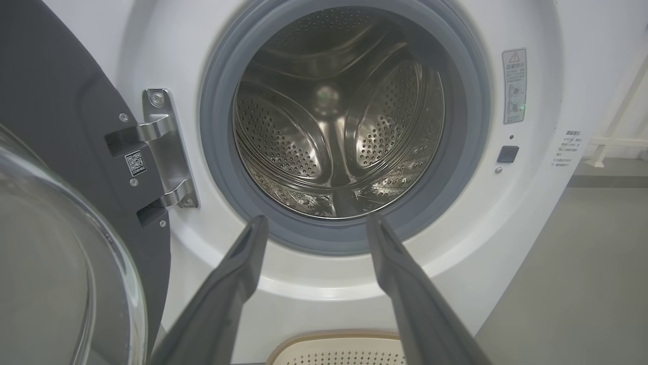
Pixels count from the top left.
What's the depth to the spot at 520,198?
31.5 cm

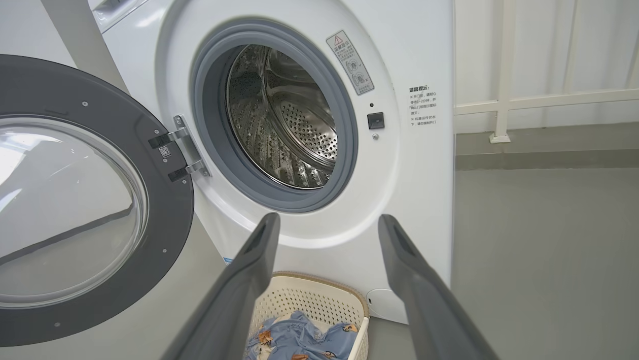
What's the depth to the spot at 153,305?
76.8 cm

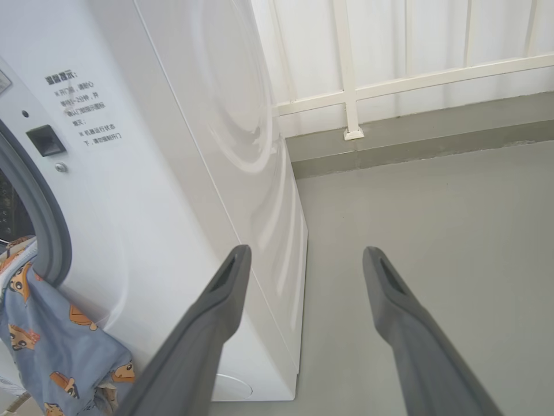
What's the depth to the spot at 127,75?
17.4 cm

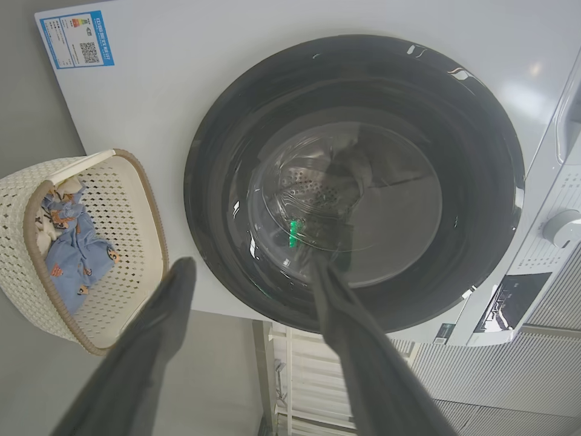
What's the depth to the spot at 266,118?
39.1 cm

